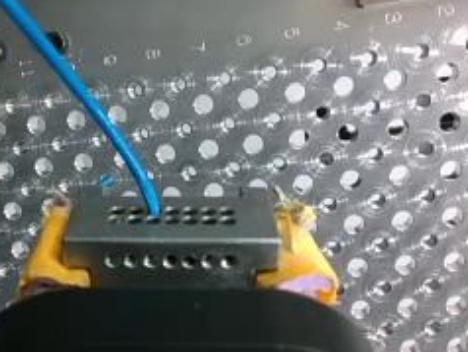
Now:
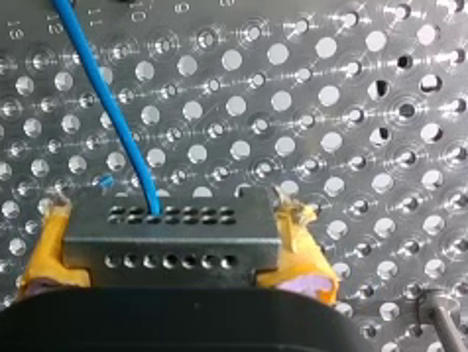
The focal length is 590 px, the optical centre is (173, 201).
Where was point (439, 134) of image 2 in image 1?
[359, 181]
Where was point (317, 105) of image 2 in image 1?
[243, 153]
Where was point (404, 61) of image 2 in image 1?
[322, 112]
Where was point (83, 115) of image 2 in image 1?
[17, 162]
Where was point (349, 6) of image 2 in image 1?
[268, 60]
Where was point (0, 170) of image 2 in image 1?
out of view
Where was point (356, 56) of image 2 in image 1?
[278, 106]
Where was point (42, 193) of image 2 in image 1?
out of view
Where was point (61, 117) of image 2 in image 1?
out of view
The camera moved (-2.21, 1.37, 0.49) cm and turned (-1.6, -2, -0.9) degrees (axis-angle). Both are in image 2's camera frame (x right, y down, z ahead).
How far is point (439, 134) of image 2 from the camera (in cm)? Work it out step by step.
Same point in image 1: (359, 181)
Lens distortion: small
Without the rotation = (359, 181) rotated by (1.6, 2, 0.9) degrees = (383, 167)
Disparity in x = 383 - 439 = -56 px
Pixels from centre = 383 - 173 = 210 px
Depth = (focal length * move right - pixels from centre * move ahead) / disparity = (590 * (-2.21) - 210 * 0.49) / (-56) = (-1303.9 - 102.9) / (-56) = -1406.8 / (-56) = 25.1 cm
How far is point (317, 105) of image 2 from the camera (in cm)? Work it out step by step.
Same point in image 1: (243, 153)
Lens distortion: small
Without the rotation = (243, 153) rotated by (1.6, 2, 0.9) degrees = (265, 137)
Disparity in x = 265 - 317 = -52 px
Pixels from centre = 265 - 173 = 92 px
Depth = (focal length * move right - pixels from centre * move ahead) / disparity = (590 * (-2.21) - 92 * 0.49) / (-52) = (-1303.9 - 45.08) / (-52) = -1348.98 / (-52) = 25.9 cm
